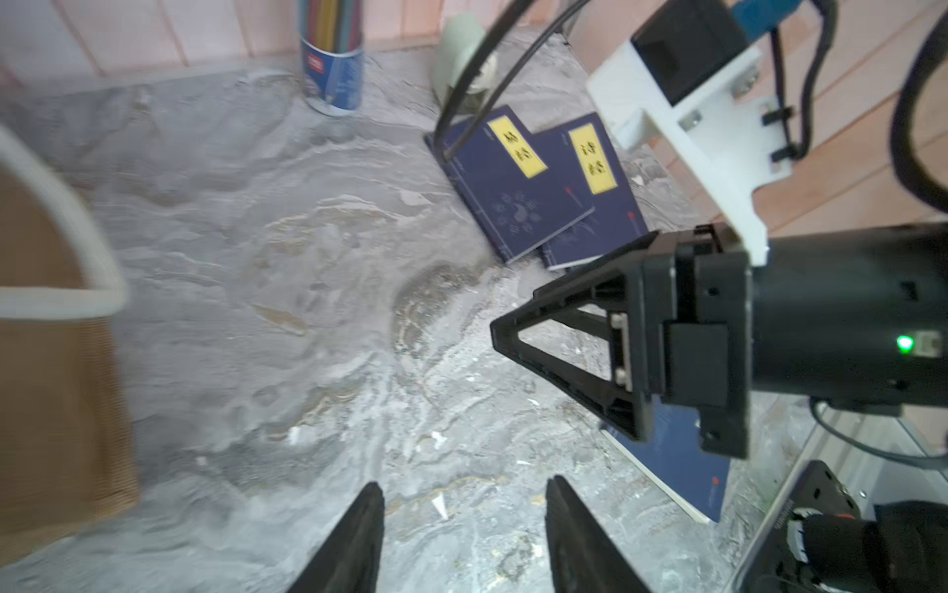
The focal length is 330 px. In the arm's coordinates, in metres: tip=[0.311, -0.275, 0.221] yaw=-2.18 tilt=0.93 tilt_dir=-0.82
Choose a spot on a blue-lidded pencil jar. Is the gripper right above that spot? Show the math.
Blue-lidded pencil jar: pixel (331, 19)
Going straight down, the gripper lands at: (398, 476)
Gap right in the image ≈ -0.100 m
Gap up in the image ≈ 0.348 m
Image right, in the arm's axes = (cos(yaw), sin(yaw)) = (cos(-2.18), sin(-2.18)) = (-0.572, -0.820)
Image up, in the arm's axes = (-sin(yaw), cos(yaw)) = (0.820, -0.572)
Move = gap right × image right + gap up × image up = -0.100 × (-0.572, -0.820) + 0.348 × (0.820, -0.572) = (0.343, -0.117) m
New position = tip + move = (0.311, -0.275) + (0.343, -0.117) = (0.654, -0.392) m
Length of the move = √(0.343² + (-0.117)²) = 0.362 m
Lined up (within 0.02 m)? 0.362 ≥ 0.02, so no
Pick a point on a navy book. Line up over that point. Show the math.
Navy book: pixel (518, 198)
Going straight down, the gripper lands at: (398, 476)
Gap right in the image ≈ 0.116 m
Gap up in the image ≈ 0.280 m
Image right, in the arm's axes = (cos(yaw), sin(yaw)) = (cos(-2.18), sin(-2.18)) = (-0.572, -0.820)
Image up, in the arm's axes = (-sin(yaw), cos(yaw)) = (0.820, -0.572)
Move = gap right × image right + gap up × image up = 0.116 × (-0.572, -0.820) + 0.280 × (0.820, -0.572) = (0.163, -0.255) m
New position = tip + move = (0.311, -0.275) + (0.163, -0.255) = (0.474, -0.530) m
Length of the move = √(0.163² + (-0.255)²) = 0.303 m
Lined up to begin with (within 0.02 m)? 0.303 ≥ 0.02, so no
